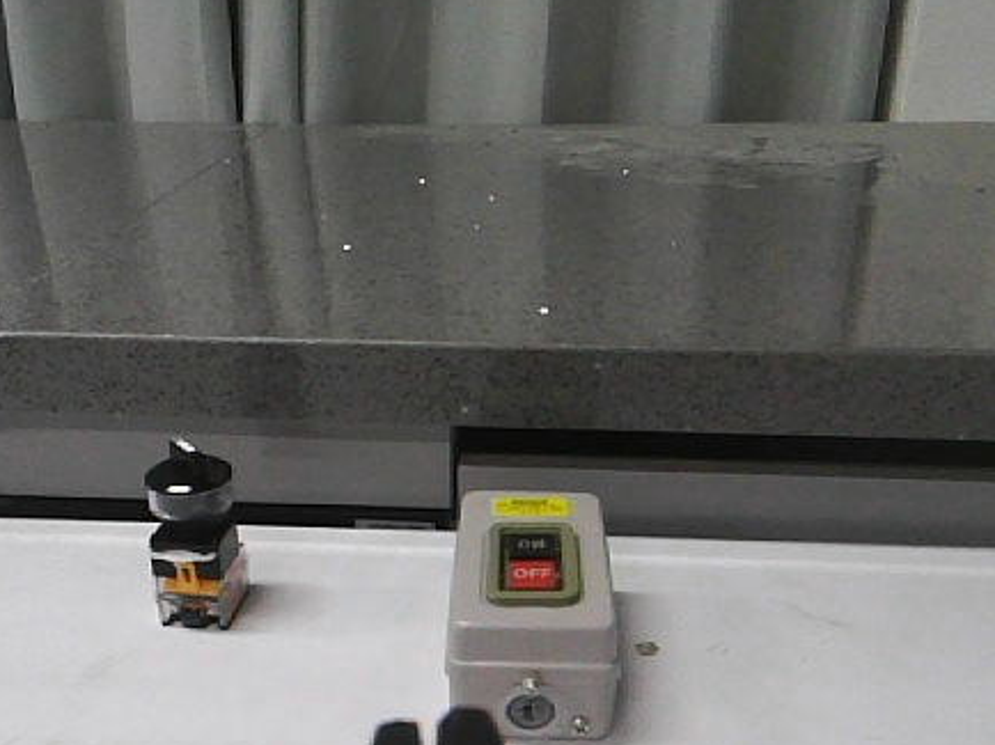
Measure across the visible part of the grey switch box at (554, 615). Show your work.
Actual size ≈ 5.6 cm
Opposite edges: (450, 615), (615, 615)
Size in the image = 615 - 450 = 165 px
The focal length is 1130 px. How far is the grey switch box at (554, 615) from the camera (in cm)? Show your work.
Distance from the camera = focal length × actual size / size in the image = 1130 × 5.6 / 165 = 38.4 cm
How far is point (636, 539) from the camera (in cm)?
52.8
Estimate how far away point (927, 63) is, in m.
1.006
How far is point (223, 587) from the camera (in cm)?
45.8
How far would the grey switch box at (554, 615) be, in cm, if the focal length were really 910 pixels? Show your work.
Distance from the camera = focal length × actual size / size in the image = 910 × 5.6 / 165 = 30.9 cm
